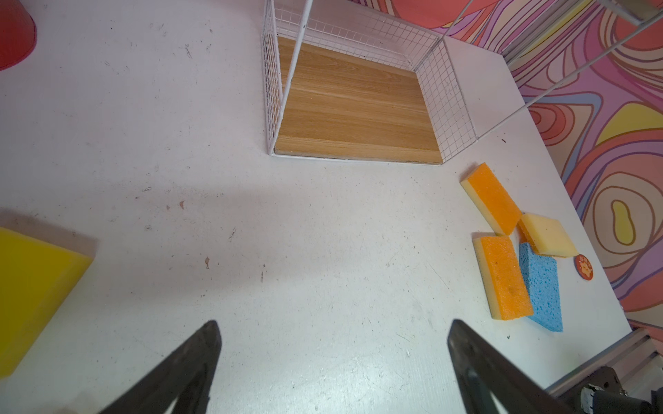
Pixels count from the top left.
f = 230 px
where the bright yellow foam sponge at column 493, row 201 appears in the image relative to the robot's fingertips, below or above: above
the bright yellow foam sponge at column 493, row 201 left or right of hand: right
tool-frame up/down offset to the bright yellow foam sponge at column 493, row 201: 9.8 cm down
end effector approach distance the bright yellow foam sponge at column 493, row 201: 31.1 cm
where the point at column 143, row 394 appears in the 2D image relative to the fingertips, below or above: below
